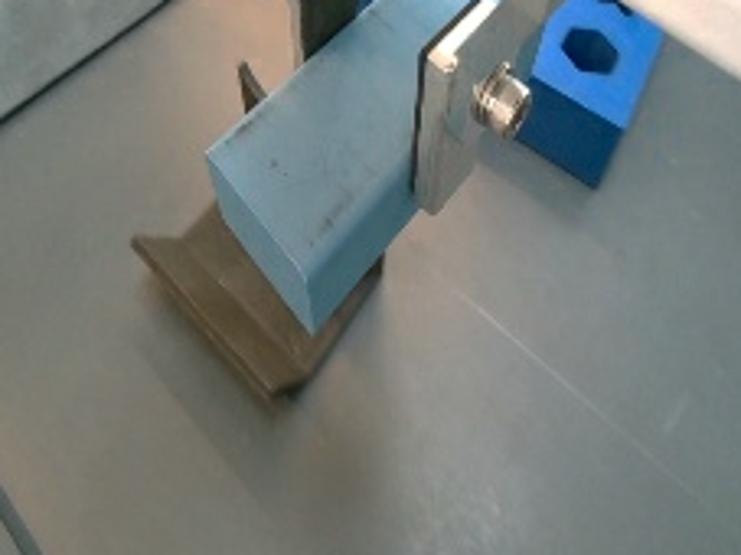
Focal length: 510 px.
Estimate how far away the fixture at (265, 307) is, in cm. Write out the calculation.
Physical size: about 12.6 cm
Edges: (158, 236), (329, 350)
Size in pixels = sqrt((329 - 158)^2 + (350 - 236)^2) = 206 px
Distance from the camera = focal length * physical size / size in pixels = 510 * 12.6 / 206 = 31.2 cm
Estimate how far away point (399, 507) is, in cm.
28.0
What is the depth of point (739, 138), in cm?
41.4
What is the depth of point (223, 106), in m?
0.421
